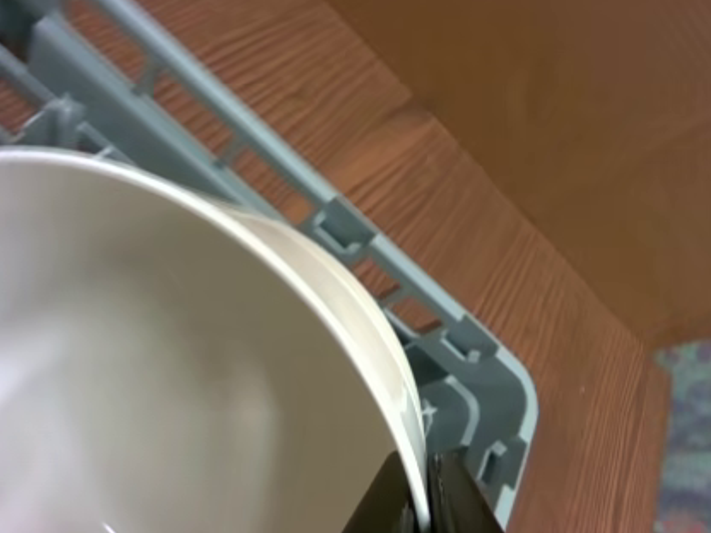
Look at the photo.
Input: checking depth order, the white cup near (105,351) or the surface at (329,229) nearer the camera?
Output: white cup near (105,351)
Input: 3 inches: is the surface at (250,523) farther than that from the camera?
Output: Yep.
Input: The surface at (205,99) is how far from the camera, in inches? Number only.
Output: 10.5
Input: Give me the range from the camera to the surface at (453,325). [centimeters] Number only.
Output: 29.5
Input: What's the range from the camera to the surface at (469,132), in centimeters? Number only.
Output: 50.9
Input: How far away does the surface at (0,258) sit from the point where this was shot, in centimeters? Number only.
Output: 12.1
